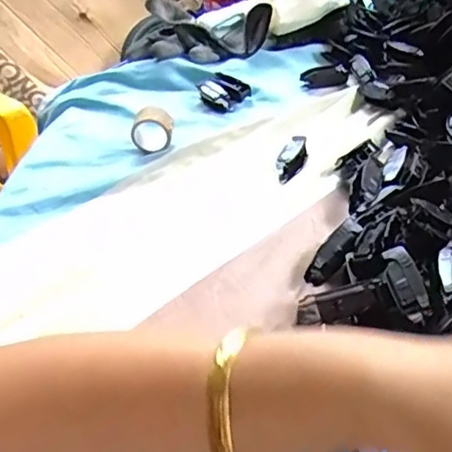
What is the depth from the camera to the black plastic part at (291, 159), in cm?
46.2
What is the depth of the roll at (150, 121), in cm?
48.0
